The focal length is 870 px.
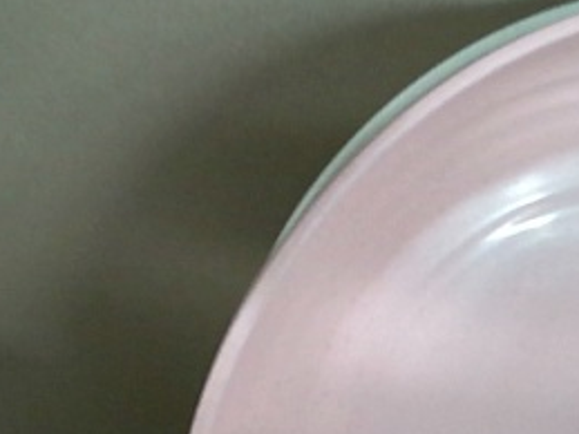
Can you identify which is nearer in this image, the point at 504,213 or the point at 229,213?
the point at 504,213

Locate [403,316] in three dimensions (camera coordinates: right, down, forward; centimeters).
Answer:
(2.2, 2.0, 17.2)

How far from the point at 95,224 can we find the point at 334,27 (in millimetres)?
74

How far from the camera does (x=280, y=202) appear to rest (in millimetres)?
214

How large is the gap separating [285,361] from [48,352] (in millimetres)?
80

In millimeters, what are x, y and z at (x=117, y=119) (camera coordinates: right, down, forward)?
(-41, -23, 204)

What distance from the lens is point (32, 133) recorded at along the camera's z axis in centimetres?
20.1

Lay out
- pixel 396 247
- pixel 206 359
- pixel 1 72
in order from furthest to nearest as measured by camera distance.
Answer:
pixel 206 359
pixel 1 72
pixel 396 247

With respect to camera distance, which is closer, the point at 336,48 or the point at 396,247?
the point at 396,247

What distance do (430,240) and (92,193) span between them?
0.084 m

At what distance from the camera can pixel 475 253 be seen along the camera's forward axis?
6.84 inches

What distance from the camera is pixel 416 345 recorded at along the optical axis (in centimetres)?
17.4

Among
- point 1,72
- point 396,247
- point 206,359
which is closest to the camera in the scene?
point 396,247

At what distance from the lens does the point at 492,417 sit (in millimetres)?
182

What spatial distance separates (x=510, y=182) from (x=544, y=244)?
17 millimetres

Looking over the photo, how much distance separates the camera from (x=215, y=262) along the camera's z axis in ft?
0.705

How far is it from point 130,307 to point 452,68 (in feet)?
0.324

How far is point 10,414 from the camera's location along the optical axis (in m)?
0.216

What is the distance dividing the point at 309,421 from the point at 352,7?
0.318 ft

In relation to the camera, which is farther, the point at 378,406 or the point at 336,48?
the point at 336,48

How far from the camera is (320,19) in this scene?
205 mm

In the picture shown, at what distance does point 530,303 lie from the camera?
0.179 metres

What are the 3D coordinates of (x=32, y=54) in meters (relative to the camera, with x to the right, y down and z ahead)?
(-0.059, -0.037, 0.198)
